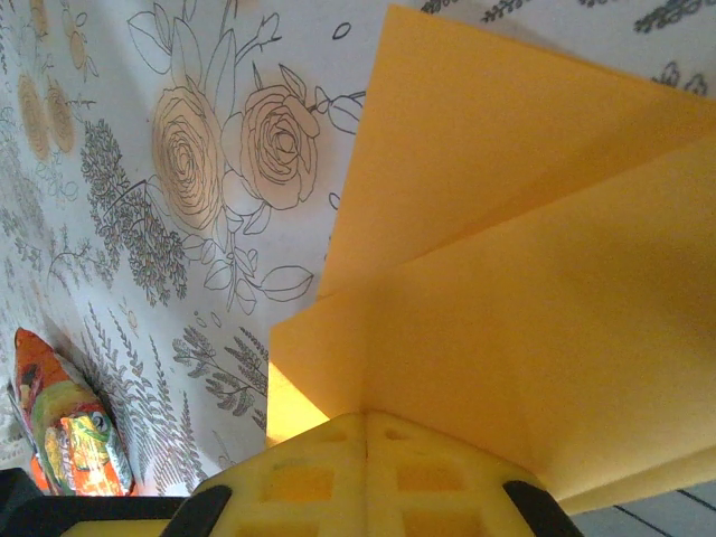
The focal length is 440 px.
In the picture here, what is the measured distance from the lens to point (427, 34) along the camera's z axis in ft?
0.212

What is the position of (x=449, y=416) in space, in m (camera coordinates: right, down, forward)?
(0.016, 0.026, 0.077)

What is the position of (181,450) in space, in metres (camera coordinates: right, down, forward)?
(-0.074, 0.075, 0.178)

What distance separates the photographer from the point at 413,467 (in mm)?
71

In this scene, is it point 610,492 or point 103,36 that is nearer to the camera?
point 610,492

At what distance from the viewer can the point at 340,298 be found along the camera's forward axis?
90mm

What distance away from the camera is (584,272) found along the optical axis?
2.26 inches

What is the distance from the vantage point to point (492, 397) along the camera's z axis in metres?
0.070

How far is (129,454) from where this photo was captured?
236mm

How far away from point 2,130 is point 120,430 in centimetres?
18.9

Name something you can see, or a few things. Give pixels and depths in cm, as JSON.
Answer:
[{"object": "paper", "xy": [503, 223], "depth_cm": 6.4}]

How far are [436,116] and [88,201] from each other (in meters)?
0.172

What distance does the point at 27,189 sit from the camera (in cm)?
25.2

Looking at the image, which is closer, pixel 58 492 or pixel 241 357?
pixel 241 357

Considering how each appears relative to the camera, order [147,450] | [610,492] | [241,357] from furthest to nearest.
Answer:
[147,450] > [241,357] > [610,492]

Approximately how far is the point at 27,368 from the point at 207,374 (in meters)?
0.192

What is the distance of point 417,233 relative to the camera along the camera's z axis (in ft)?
0.244
